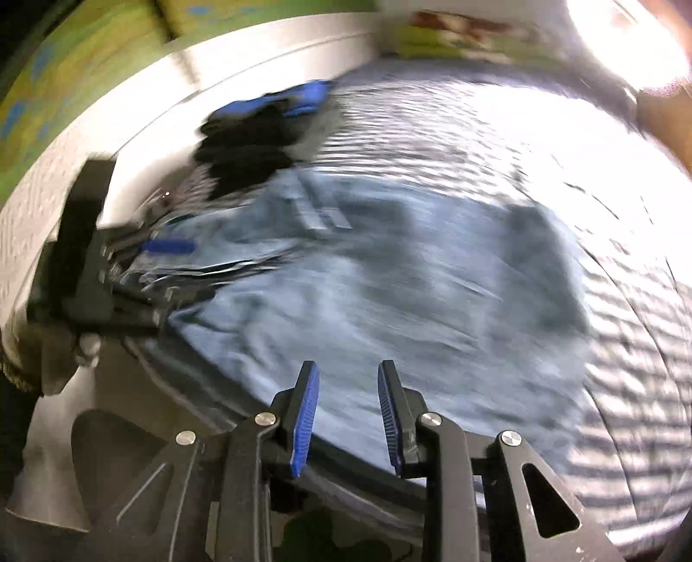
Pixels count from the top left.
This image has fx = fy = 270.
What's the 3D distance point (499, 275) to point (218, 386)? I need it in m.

about 0.244 m

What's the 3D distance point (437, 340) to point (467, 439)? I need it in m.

about 0.110 m

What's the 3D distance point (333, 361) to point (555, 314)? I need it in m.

about 0.172 m

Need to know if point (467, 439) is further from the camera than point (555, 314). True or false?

false

